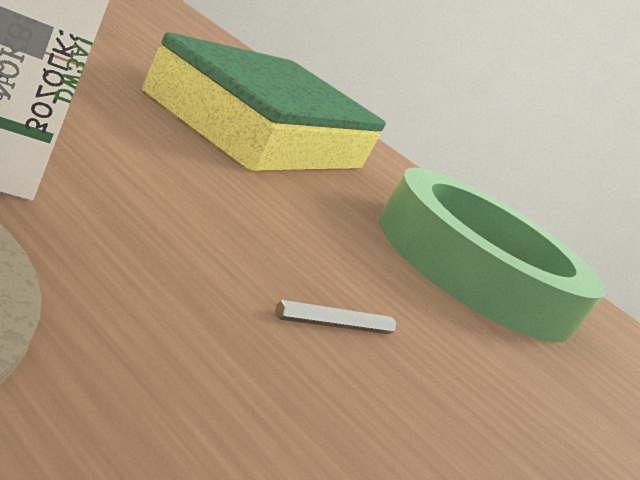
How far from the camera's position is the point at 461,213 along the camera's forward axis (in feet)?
1.210

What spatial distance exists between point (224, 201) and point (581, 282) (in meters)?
0.161

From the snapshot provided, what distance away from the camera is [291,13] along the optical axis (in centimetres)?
316.4

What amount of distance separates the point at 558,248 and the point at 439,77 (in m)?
2.904

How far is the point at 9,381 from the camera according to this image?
0.449 ft

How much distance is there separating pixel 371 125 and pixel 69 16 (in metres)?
0.213

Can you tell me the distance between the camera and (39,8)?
0.567 feet

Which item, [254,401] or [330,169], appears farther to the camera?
[330,169]

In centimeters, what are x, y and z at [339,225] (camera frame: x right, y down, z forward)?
(0.8, -0.6, 30.2)

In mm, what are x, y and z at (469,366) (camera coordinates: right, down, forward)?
(50, 43, 243)

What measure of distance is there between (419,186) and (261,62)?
0.105 meters

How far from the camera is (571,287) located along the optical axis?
0.298 meters

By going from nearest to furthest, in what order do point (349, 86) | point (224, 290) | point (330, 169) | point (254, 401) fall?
1. point (254, 401)
2. point (224, 290)
3. point (330, 169)
4. point (349, 86)

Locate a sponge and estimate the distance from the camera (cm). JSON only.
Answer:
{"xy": [260, 107], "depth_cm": 29.5}

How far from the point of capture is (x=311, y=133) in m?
0.324

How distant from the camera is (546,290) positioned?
0.287 meters

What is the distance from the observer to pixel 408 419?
0.639 feet

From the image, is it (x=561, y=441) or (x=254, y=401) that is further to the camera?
(x=561, y=441)
